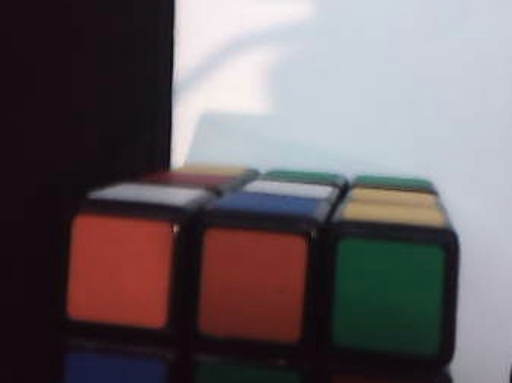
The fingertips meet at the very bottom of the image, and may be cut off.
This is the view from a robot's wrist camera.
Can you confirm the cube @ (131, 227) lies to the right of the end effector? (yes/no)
no
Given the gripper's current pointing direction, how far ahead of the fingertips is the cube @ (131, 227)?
1.2 cm
